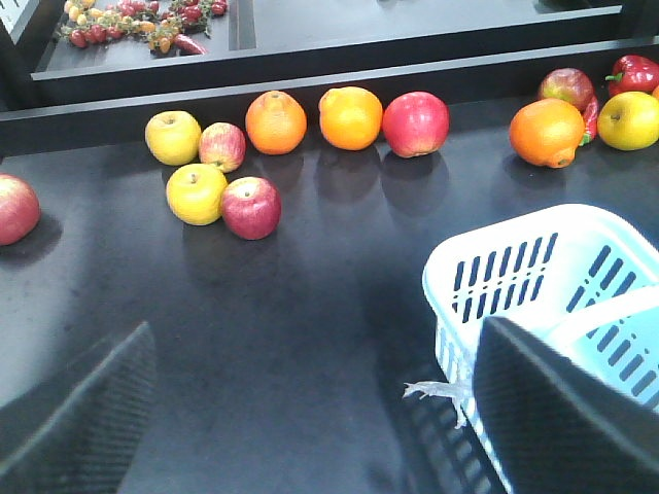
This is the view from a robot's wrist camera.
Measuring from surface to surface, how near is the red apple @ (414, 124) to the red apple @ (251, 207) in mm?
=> 186
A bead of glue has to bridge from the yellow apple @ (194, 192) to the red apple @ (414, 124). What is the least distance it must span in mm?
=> 232
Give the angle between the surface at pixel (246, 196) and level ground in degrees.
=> 9
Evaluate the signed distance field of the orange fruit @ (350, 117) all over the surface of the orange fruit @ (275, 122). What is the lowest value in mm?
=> 23
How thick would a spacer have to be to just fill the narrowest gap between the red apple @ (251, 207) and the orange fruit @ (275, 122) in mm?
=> 107
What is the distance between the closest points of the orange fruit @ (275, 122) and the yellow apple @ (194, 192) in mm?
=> 93
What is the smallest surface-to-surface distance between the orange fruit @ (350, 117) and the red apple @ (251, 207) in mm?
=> 140
